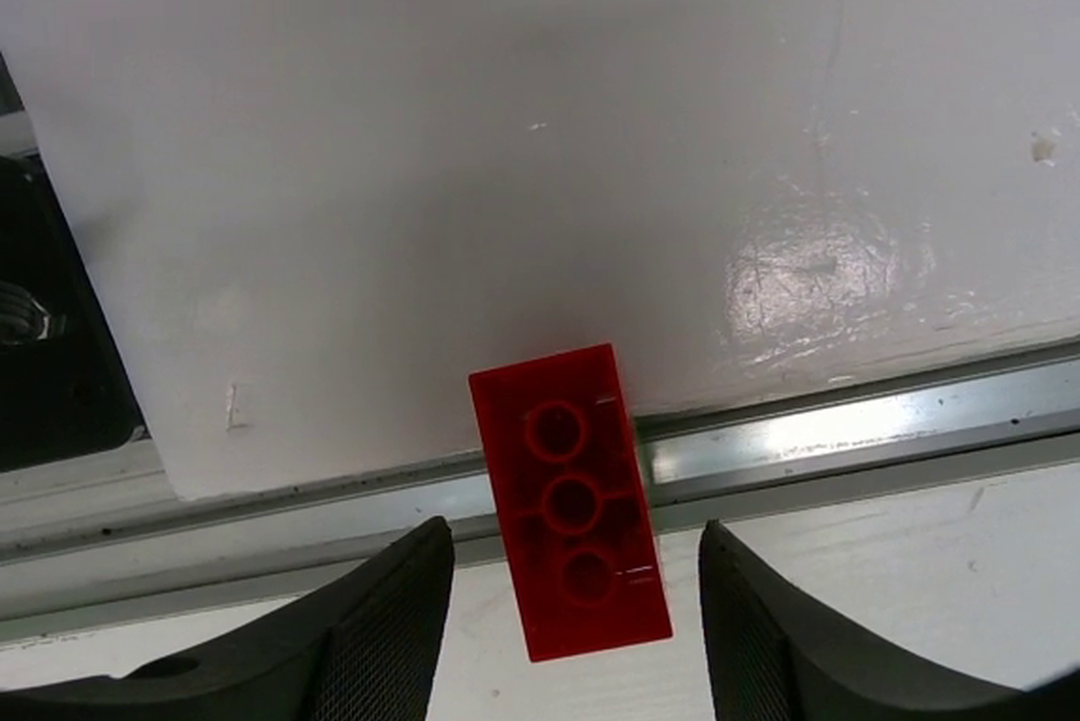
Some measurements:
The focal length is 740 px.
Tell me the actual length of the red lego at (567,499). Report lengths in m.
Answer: 0.064 meters.
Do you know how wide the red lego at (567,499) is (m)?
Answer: 0.032 meters.
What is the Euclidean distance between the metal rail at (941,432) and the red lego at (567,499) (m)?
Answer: 0.095 meters.
